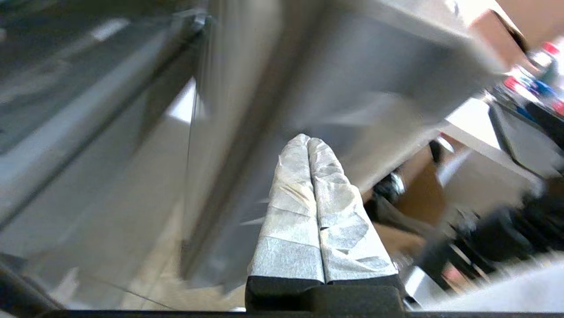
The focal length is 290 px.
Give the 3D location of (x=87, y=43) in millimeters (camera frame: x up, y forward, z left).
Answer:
(162, 400, 273)

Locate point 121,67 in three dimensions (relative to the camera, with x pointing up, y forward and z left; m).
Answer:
(0.155, 0.485, 0.273)

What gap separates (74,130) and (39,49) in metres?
0.12

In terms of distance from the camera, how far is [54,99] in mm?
376

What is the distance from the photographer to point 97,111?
0.45 meters

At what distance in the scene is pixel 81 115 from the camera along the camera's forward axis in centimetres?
42.6

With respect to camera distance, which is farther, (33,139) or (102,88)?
(102,88)

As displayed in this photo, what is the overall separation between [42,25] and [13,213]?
222 millimetres

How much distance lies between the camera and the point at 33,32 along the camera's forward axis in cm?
31.4

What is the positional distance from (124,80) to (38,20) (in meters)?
0.18

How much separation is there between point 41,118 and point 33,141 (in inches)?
1.25

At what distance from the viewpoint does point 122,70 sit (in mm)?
489

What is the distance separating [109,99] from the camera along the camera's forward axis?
46.9 cm

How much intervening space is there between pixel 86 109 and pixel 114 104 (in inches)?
1.98

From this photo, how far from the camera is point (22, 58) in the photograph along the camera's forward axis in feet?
1.03

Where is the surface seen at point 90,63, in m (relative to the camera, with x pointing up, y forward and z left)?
(0.140, 0.419, 0.282)

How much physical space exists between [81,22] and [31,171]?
202mm

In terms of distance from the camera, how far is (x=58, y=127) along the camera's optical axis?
1.290 feet

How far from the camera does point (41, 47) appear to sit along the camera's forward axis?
332 millimetres
